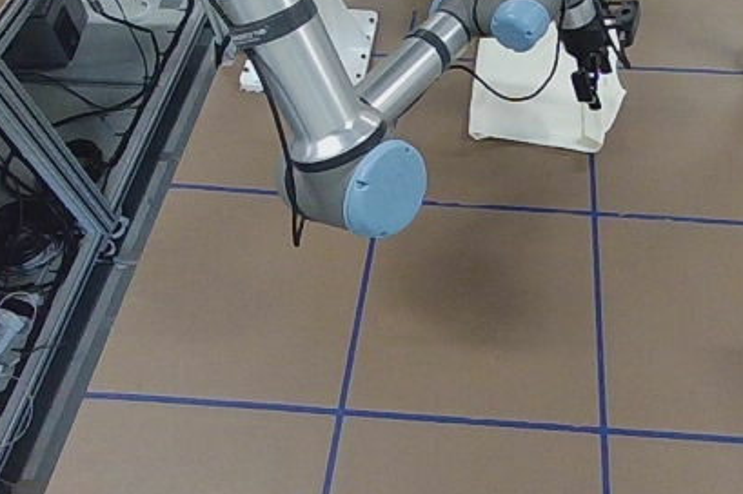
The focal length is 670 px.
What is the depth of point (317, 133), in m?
0.733
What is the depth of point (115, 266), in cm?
211.9
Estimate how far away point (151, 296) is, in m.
1.133
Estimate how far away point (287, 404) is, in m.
1.029
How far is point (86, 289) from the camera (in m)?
2.019
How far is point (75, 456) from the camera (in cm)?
98.4
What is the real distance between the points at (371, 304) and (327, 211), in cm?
37.4
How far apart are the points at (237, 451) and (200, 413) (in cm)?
8.9
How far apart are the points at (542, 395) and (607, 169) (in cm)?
47.9
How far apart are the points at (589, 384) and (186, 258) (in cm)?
72.4
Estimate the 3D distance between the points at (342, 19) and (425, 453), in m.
0.888
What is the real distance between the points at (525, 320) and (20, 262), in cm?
164.8
